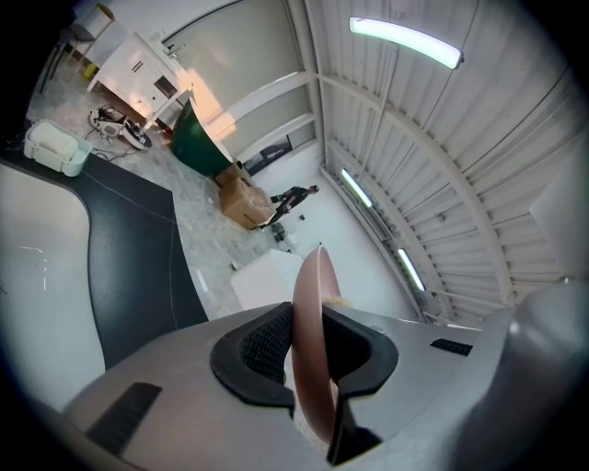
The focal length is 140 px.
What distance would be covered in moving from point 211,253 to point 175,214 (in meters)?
1.245

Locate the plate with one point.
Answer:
(312, 304)

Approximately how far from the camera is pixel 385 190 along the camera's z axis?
2.793 metres

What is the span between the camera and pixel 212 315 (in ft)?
2.956

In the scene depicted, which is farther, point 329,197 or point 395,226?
point 329,197

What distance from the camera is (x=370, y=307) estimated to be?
3.793m

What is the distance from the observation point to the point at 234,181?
217.0 centimetres

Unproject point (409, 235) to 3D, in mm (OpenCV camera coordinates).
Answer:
(2363, 33, 2563)

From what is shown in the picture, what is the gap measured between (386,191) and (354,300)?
10.558ft

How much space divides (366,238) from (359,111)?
11.203 feet

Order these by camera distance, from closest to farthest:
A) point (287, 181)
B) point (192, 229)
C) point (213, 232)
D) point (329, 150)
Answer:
point (192, 229), point (213, 232), point (329, 150), point (287, 181)

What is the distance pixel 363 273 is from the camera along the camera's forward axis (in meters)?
4.008

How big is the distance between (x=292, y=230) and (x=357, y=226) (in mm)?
2112

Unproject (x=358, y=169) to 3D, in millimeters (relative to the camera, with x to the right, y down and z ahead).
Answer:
(1408, -1540, 3009)

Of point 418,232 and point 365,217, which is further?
point 365,217

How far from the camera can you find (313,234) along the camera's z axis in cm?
445.3

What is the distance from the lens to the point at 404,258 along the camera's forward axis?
2.800 m

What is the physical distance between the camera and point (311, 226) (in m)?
4.503
